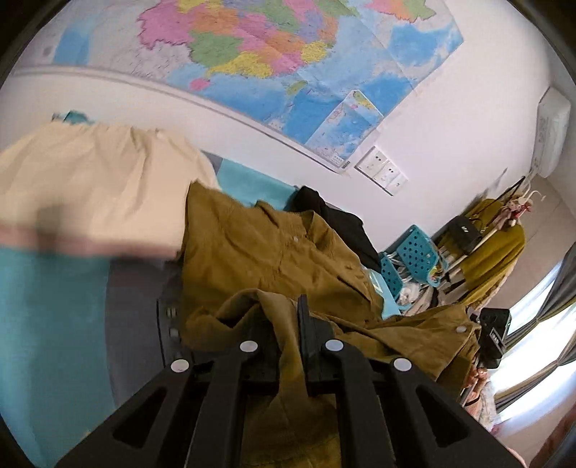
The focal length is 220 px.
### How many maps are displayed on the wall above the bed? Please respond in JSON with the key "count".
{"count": 1}

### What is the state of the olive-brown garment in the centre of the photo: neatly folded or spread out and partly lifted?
Spread out and partly lifted

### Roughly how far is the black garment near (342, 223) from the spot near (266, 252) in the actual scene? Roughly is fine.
Straight line: 345 mm.

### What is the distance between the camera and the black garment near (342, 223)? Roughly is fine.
603 mm from the camera.

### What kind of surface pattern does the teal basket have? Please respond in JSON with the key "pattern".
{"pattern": "perforated"}

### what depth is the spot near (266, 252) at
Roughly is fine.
About 321 mm from the camera.

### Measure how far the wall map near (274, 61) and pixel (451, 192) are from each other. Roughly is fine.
roughly 954 mm

